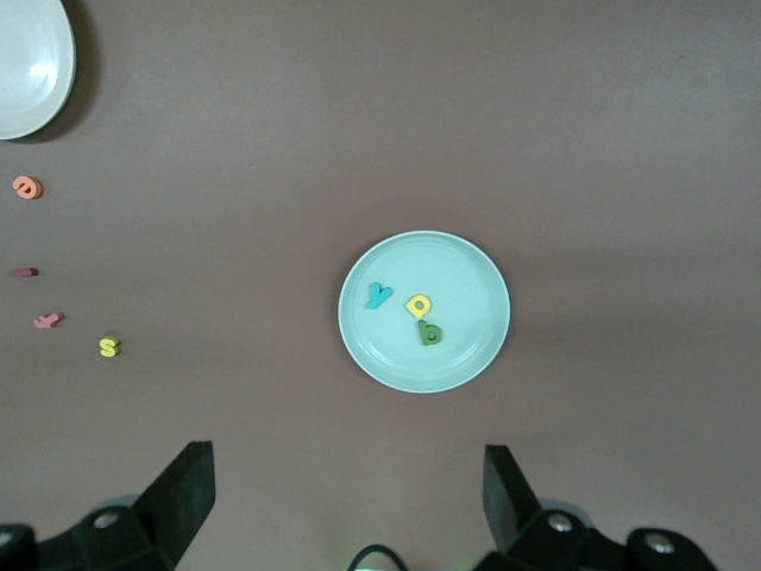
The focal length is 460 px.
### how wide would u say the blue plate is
0.199 m

